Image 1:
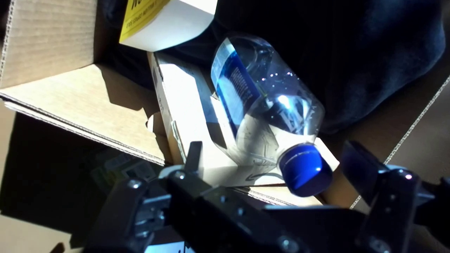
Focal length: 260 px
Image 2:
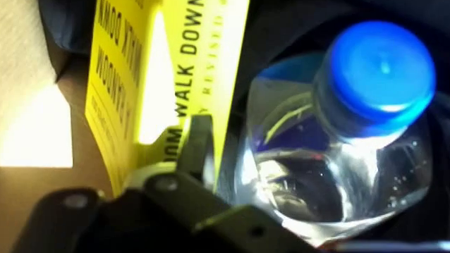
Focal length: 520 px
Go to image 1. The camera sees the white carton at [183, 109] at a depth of 24.2 centimetres.
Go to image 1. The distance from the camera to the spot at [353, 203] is 24.3 centimetres.
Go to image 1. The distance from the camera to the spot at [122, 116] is 24.9 centimetres.
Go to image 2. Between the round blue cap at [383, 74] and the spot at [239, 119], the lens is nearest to the round blue cap at [383, 74].
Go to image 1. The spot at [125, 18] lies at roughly 27.6 centimetres from the camera.
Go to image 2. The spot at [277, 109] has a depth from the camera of 17.9 centimetres.
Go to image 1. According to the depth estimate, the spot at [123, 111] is 26.1 centimetres from the camera.
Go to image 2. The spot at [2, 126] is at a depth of 31.1 centimetres.
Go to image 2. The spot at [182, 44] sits 16.6 centimetres from the camera.
